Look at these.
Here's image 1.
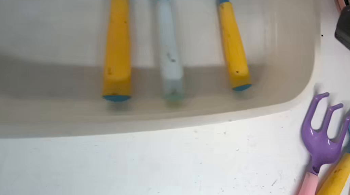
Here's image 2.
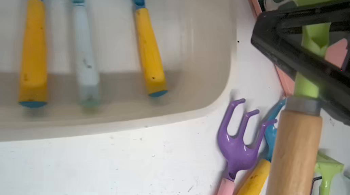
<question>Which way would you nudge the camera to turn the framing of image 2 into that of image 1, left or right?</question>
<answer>Left</answer>
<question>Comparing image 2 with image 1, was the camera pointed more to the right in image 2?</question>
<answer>Yes</answer>
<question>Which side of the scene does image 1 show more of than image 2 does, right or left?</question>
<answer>Left</answer>
